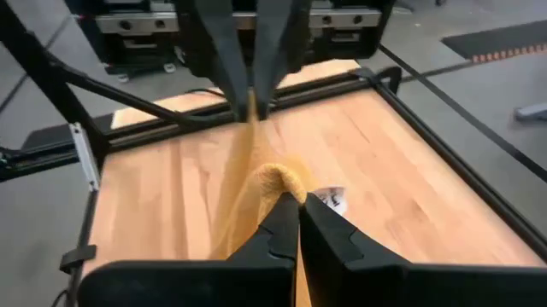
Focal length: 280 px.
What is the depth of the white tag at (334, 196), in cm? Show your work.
Real size ≈ 5.4 cm
Endpoints: (325, 187), (347, 207)
Size in the image = √((347 - 325)² + (207 - 187)²) = 30 px
Depth = focal length × real size / size in the image = 280 × 5.4 / 30 = 50.4 cm
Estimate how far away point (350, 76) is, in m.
0.779
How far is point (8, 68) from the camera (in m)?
2.986
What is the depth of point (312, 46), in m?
0.186
